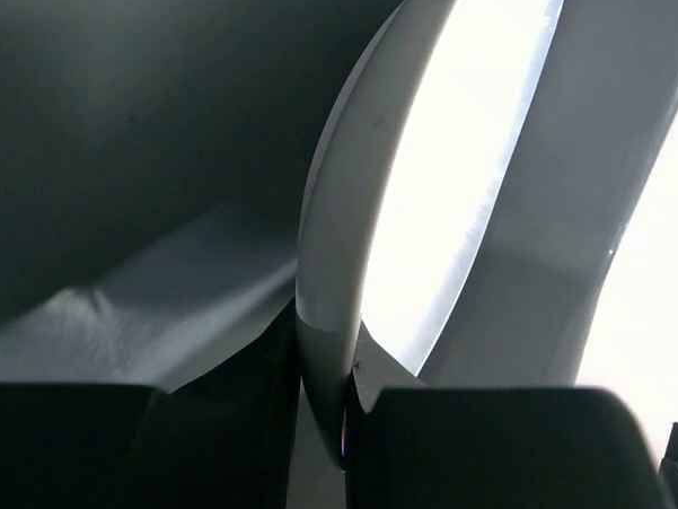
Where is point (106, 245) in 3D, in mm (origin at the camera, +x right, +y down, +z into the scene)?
(-70, -3, 132)

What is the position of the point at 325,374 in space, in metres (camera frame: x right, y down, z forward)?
(-0.003, 0.027, 0.099)

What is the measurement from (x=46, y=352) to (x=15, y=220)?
41mm

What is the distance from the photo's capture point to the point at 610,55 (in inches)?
11.92

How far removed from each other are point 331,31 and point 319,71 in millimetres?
17

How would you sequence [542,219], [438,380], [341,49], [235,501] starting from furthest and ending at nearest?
[542,219], [438,380], [341,49], [235,501]

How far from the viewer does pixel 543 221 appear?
1.240 ft

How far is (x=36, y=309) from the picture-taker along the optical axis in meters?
0.121

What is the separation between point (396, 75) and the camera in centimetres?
8.7

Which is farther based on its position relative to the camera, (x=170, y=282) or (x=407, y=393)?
(x=170, y=282)

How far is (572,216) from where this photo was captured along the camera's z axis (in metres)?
0.366

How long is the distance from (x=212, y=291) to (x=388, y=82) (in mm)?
119

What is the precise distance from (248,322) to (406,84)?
0.145 meters

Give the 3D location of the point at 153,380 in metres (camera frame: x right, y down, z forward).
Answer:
(-0.070, 0.048, 0.167)

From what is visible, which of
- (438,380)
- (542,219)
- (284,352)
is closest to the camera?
(284,352)

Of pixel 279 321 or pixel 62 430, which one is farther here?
pixel 279 321

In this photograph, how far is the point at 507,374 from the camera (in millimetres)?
289

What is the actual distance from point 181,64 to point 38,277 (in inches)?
2.85

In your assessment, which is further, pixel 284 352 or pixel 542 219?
pixel 542 219

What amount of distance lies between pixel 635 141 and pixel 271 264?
0.288 meters

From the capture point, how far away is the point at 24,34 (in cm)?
9.8

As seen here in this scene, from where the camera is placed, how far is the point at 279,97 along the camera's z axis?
0.555ft

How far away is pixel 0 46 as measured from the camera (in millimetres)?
95
